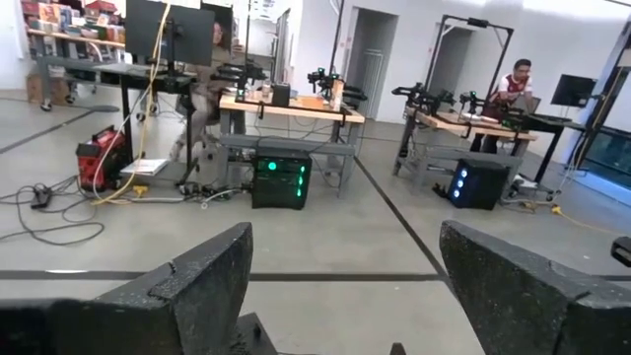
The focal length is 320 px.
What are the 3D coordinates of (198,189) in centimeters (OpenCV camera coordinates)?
(-103.2, 8.1, 274.0)

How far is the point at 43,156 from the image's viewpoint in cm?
303.4

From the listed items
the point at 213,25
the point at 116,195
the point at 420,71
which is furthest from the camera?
the point at 420,71

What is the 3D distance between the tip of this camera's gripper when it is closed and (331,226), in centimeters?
252.8

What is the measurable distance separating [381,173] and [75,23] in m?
4.390

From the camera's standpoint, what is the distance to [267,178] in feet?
8.657

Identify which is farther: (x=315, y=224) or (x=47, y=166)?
(x=47, y=166)

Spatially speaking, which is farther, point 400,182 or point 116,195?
point 400,182

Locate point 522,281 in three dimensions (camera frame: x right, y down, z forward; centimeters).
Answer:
(4.5, 2.2, 6.9)

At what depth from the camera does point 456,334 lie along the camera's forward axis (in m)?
1.759

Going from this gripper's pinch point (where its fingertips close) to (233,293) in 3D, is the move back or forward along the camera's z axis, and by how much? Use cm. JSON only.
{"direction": "back", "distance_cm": 2.2}

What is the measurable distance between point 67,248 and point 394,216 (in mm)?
2451

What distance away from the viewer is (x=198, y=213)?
2512 mm

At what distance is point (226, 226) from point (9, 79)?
4.631 metres

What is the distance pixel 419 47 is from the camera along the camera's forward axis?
5.451 metres

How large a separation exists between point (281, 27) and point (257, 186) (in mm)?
3215

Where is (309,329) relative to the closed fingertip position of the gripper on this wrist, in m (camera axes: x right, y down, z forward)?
(-0.060, 0.756, 1.541)

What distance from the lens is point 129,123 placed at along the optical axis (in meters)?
2.692

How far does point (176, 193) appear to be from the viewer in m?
2.724

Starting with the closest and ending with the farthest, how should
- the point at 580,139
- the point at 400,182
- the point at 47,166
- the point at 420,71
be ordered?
the point at 47,166, the point at 400,182, the point at 580,139, the point at 420,71

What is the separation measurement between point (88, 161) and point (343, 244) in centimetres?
205.9

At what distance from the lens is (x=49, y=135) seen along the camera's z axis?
349.0 cm

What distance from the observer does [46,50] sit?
4.235 m

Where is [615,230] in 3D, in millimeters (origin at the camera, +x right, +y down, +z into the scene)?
(3137, 527, 3339)

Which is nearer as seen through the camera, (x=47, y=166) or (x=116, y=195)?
(x=116, y=195)

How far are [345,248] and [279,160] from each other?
87.7cm

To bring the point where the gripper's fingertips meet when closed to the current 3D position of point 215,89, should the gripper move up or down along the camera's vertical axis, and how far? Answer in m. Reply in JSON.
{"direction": "up", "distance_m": 0.795}
